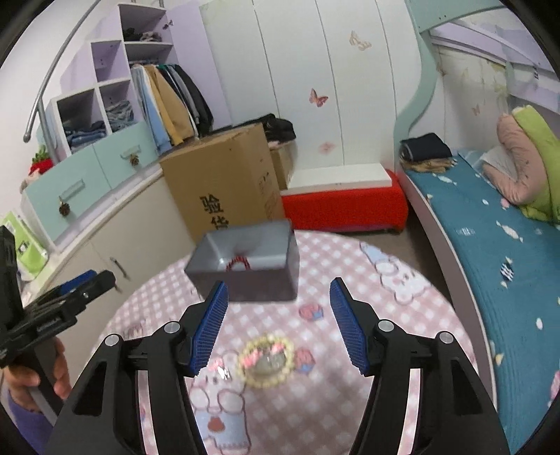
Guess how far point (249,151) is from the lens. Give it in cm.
85.7 cm
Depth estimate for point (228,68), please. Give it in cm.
114.8 cm
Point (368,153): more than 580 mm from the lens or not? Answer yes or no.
Yes
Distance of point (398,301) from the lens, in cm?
23.3 cm
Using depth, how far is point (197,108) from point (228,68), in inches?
14.8 in
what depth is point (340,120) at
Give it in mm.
1266 mm
